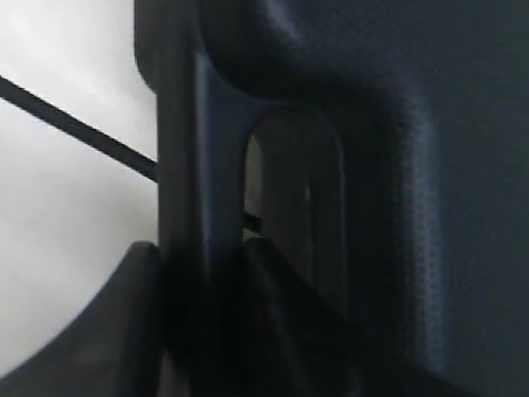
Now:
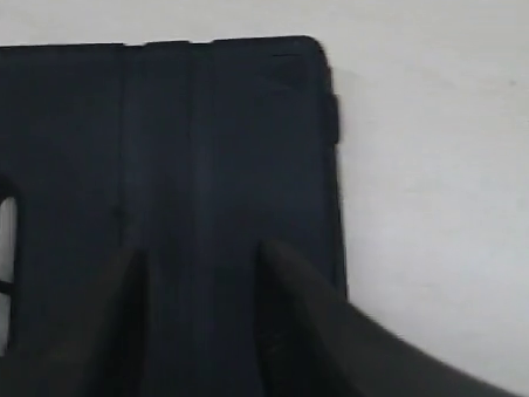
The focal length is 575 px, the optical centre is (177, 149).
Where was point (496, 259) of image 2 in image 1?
out of view
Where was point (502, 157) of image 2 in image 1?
out of view
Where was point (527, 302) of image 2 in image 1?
out of view
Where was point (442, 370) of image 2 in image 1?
on the gripper
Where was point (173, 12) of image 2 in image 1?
out of view
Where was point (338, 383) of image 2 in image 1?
on the gripper
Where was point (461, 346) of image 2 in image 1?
out of view
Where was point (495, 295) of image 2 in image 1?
out of view
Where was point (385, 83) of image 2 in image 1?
out of view
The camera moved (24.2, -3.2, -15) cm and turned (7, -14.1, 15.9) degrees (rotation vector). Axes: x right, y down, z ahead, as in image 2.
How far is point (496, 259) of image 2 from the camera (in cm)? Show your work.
In image 1: out of view, so can't triangulate
Estimated depth ≈ 32.1 cm
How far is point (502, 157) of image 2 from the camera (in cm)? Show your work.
In image 1: out of view, so can't triangulate
Estimated depth ≈ 32.9 cm
